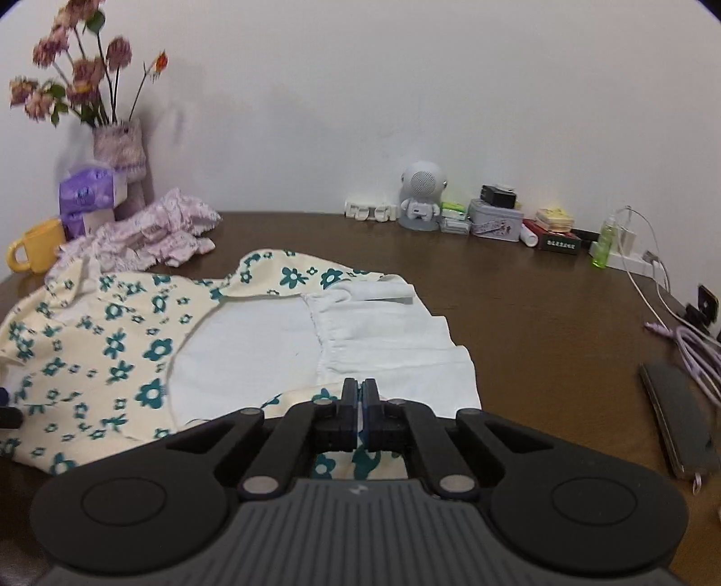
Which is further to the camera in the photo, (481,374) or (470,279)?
(470,279)

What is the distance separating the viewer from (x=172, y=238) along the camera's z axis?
0.50 m

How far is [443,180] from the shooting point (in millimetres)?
604

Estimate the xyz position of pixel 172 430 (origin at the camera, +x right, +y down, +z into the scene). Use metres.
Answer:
(-0.140, 0.093, 0.210)

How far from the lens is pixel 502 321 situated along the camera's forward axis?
377mm

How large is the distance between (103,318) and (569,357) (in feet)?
1.75

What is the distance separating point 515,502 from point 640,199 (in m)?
0.95

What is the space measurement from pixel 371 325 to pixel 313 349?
63 millimetres

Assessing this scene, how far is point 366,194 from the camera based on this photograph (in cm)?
69.0

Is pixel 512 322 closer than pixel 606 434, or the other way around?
pixel 606 434

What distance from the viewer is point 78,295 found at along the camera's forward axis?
0.35 metres

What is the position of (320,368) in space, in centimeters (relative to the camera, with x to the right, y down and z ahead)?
(-3.3, 5.2, 27.4)

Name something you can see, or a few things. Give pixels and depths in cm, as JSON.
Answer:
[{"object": "floral garment", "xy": [135, 360], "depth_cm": 26.8}]

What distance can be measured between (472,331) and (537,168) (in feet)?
1.65

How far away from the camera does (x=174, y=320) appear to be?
1.053 ft

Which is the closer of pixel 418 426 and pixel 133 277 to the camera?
pixel 418 426

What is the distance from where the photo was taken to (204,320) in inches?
13.07

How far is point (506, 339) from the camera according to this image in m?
0.34
